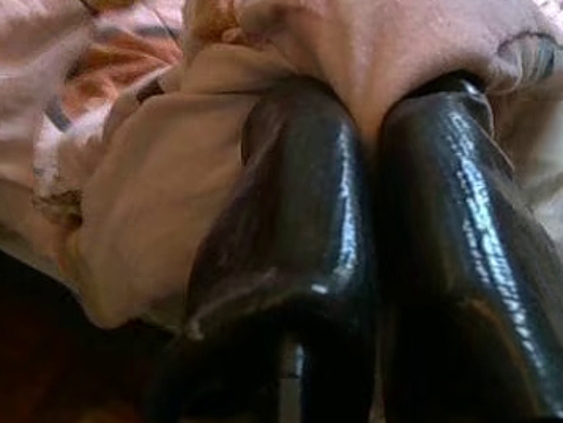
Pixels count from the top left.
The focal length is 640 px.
- I'm trying to tell which is farther from the camera, the point at column 144, row 30 or the point at column 256, row 8. Reply in plain English.
- Between the point at column 144, row 30 and the point at column 256, row 8, the object deeper in the scene is the point at column 144, row 30.
- Where along the depth axis is the point at column 29, row 344, counting from the camera? A rough figure will do. Reply in plain English.
- The z-distance from the camera to the point at column 29, row 344 is 91cm.
- Roughly how far is the point at column 90, row 390 from the point at column 22, row 0 in the actual scene? A rough figure will do. Reply in plain English.
- The straight-line distance between the point at column 90, row 390 and the point at column 22, row 0 is 52cm.
- Measured from the camera, is the point at column 174, row 177 farther than the point at column 16, row 414? Answer yes or no.
- No.
